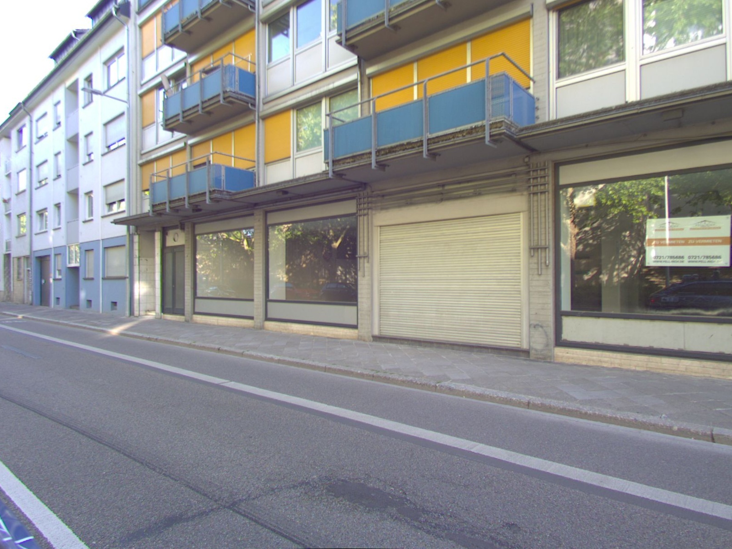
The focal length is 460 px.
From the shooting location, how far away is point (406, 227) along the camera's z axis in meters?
9.98

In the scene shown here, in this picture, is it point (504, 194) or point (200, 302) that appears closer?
point (504, 194)

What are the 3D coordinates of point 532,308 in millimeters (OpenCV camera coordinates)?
(2914, 583, 8133)

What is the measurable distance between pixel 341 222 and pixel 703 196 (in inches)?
348

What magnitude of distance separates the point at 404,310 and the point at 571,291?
3326mm

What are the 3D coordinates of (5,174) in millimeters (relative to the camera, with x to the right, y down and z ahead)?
(-26990, -7264, 33194)

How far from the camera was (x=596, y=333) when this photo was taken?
7.52 metres

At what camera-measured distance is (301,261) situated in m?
19.5

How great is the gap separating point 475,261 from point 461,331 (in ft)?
4.50

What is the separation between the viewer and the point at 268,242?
1308cm

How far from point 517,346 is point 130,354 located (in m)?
8.08

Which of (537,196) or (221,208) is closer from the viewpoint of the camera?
(537,196)

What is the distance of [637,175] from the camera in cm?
720

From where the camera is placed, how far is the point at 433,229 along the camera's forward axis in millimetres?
9519

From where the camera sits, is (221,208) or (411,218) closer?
(411,218)

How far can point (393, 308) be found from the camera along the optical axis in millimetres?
10165

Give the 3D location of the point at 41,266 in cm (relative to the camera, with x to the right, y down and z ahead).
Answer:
(-2046, -49, 2807)

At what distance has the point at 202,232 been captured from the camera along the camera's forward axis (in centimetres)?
1520

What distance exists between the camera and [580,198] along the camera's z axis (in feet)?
26.4

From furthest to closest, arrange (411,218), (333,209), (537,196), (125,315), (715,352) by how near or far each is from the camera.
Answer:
(125,315) > (333,209) > (411,218) > (537,196) > (715,352)

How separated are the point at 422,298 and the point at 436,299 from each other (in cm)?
33

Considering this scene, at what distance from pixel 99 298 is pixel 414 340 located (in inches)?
683

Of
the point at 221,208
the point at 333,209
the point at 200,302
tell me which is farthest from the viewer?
the point at 200,302
